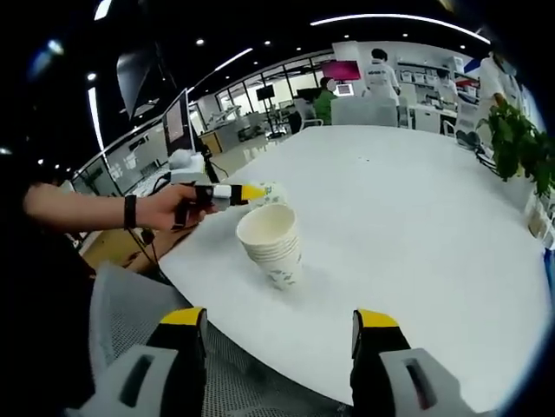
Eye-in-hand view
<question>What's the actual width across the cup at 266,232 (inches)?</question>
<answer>about 2.5 inches</answer>
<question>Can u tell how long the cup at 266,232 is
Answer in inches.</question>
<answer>about 4.8 inches</answer>
